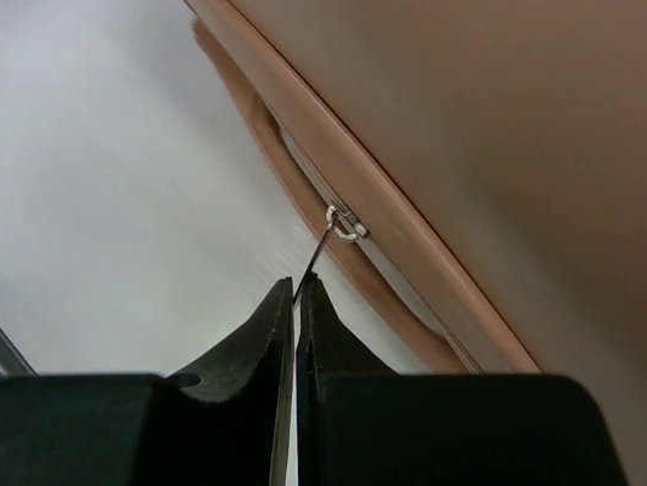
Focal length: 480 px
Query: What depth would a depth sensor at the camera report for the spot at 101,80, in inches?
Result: approx. 12.0 inches
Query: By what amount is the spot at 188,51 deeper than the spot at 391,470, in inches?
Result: approx. 10.4 inches
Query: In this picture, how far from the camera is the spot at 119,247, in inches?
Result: approx. 11.0 inches
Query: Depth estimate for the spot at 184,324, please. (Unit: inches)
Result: approx. 10.3 inches
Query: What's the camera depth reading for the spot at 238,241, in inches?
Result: approx. 10.4 inches
